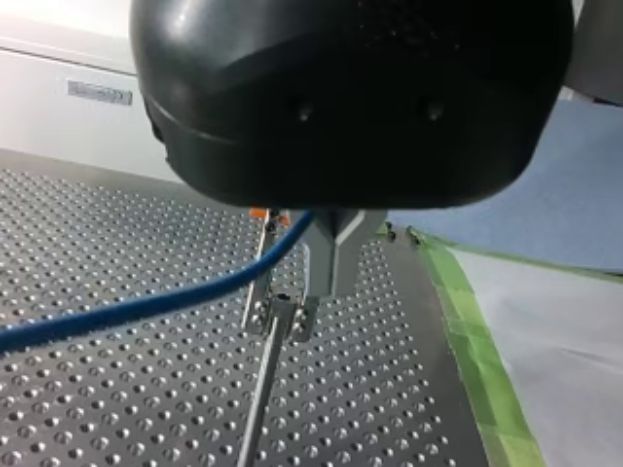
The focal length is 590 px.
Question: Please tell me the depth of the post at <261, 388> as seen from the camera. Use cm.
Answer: 28.1cm

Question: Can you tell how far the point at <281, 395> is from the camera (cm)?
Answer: 39.4cm

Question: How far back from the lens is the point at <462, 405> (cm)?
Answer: 43.2cm

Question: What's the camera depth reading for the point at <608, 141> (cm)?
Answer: 104.4cm

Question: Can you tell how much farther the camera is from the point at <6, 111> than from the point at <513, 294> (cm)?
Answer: 47.2cm

